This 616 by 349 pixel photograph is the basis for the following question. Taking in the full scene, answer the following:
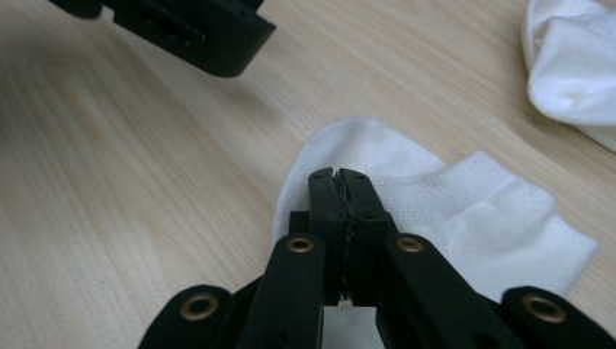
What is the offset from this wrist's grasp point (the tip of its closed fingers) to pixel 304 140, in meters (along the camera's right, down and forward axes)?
(-0.010, -0.021, 0.023)

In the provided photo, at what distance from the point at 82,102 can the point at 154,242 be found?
0.08m

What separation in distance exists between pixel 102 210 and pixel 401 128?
0.413 feet

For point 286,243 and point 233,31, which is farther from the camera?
point 233,31

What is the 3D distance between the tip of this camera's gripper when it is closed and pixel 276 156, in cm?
3.2

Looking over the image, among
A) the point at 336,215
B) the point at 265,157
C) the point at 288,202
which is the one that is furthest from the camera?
the point at 265,157

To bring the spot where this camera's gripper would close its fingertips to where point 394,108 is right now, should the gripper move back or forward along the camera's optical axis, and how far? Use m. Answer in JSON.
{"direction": "forward", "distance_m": 0.032}

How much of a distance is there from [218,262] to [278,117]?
66 mm

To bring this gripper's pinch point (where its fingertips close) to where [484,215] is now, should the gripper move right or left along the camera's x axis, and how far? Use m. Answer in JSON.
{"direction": "right", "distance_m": 0.043}

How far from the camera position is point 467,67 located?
0.16m

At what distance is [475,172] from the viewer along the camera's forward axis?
96mm

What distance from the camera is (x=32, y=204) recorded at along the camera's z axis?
12.0 cm

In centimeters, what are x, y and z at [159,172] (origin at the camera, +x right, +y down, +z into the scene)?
(-6.0, -0.1, 12.7)

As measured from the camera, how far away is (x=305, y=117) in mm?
141

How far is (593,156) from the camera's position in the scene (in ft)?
0.45

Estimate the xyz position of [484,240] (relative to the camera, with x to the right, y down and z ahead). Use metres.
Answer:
(0.050, 0.019, 0.089)

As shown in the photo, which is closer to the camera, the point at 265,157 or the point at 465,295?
the point at 465,295

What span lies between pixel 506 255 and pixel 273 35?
0.14 m

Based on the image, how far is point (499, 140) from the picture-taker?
138mm

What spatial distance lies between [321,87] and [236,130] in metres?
0.04

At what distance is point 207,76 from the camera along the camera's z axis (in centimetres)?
15.0

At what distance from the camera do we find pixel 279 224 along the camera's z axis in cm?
10.7

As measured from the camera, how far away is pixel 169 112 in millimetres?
140

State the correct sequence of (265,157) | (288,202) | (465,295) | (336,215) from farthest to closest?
1. (265,157)
2. (288,202)
3. (336,215)
4. (465,295)

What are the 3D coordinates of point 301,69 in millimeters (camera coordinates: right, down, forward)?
(-3, -51, 154)

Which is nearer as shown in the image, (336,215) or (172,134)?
(336,215)
